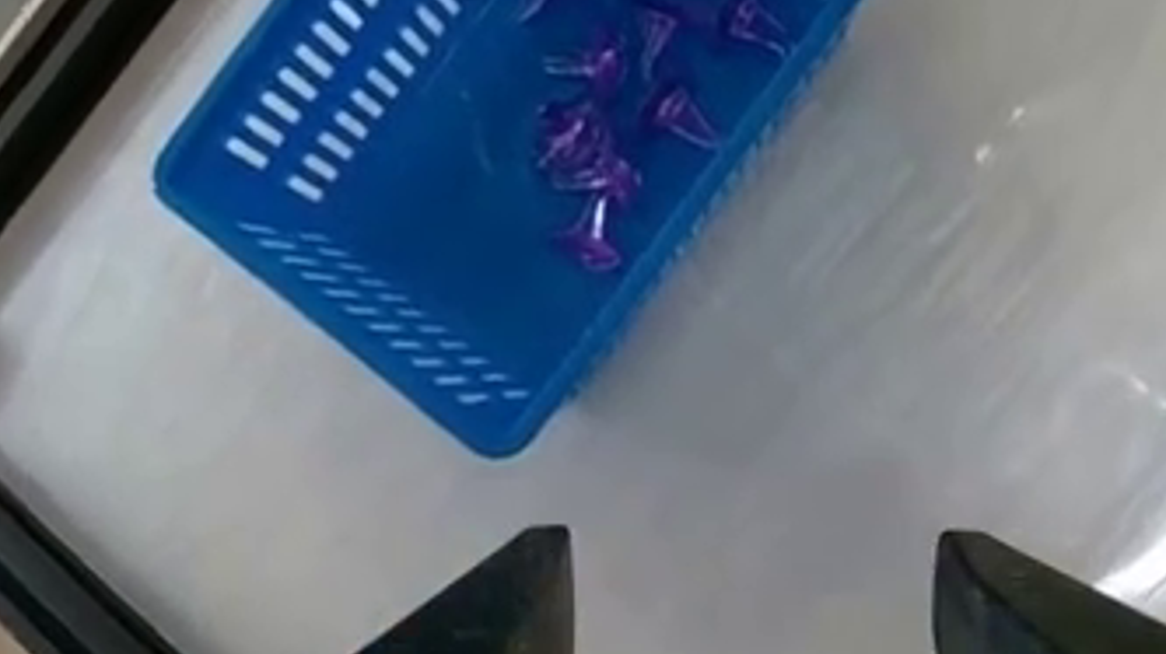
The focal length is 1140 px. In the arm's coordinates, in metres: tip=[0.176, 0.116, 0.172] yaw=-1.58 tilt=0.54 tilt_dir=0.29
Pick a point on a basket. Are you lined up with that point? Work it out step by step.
Basket: at (544, 131)
Where the gripper would land: (825, 574)
Offset right in the picture ≈ -0.071 m
Offset up in the picture ≈ 0.117 m
Picture right, in the arm's axes = (cos(yaw), sin(yaw)) = (cos(-1.58), sin(-1.58)) = (-0.009, -1.000)
Picture up, in the arm's axes = (-sin(yaw), cos(yaw)) = (1.000, -0.009)
Move = offset right × picture right + offset up × picture up = -0.071 × (-0.009, -1.000) + 0.117 × (1.000, -0.009) = (0.118, 0.070) m
New position = tip + move = (0.176, 0.116) + (0.118, 0.070) = (0.294, 0.186) m
Distance to move = √(0.118² + 0.070²) = 0.137 m
Lined up (within 0.02 m)? 0.137 ≥ 0.02, so no
